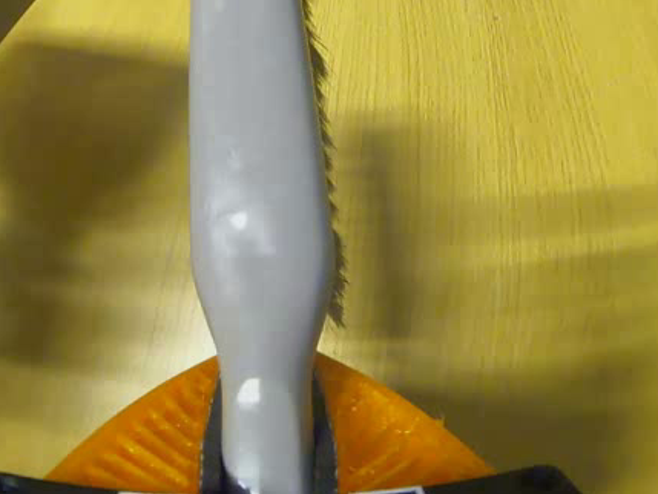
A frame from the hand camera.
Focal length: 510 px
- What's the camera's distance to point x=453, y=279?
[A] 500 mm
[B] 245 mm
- B
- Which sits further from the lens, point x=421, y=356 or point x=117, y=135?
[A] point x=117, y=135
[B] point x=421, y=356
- A
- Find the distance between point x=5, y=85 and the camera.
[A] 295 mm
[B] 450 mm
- A
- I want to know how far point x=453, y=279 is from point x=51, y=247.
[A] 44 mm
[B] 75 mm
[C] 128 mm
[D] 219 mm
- D
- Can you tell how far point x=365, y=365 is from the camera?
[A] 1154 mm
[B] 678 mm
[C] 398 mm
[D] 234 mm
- D
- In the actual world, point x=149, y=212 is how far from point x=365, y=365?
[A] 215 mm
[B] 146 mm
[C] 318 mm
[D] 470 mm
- B
